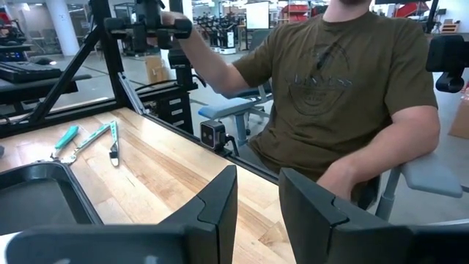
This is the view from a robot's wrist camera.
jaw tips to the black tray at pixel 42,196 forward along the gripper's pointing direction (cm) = 19.7
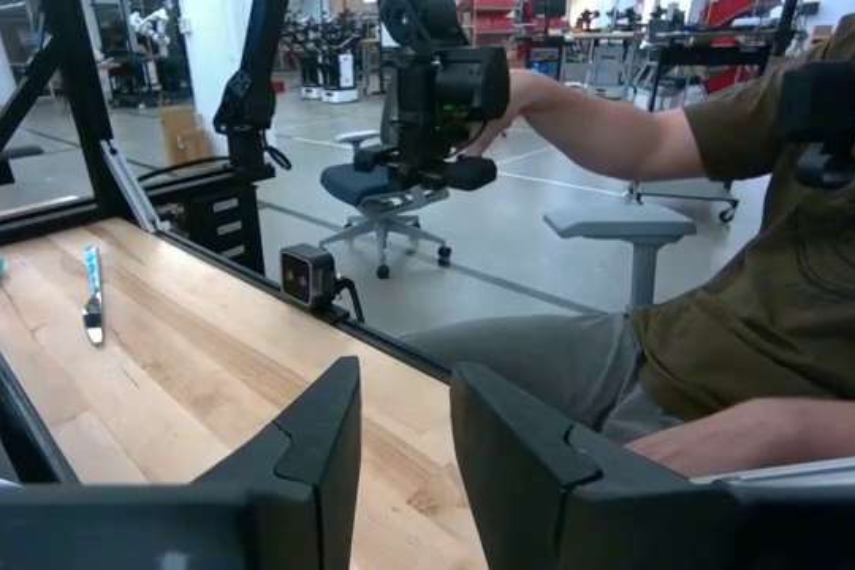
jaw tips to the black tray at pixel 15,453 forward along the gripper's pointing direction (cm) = 15.8
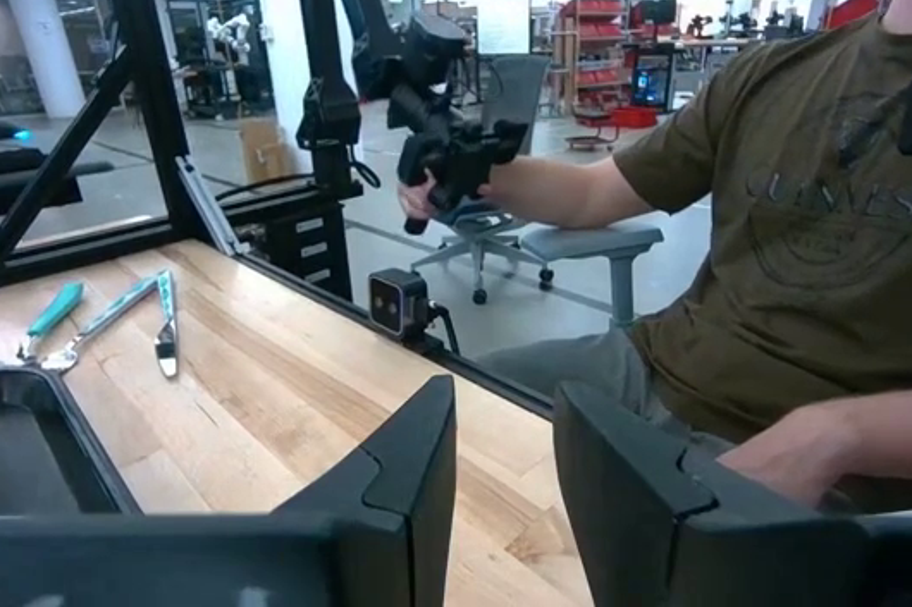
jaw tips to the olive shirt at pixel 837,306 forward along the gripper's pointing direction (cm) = 31.1
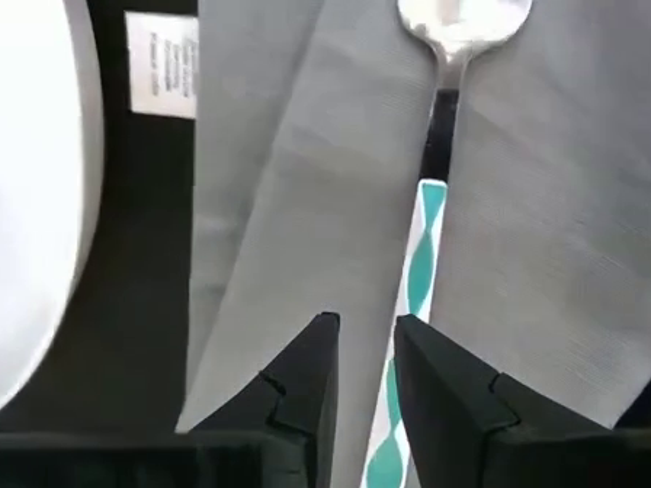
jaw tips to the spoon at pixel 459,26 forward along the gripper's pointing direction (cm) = 1.8
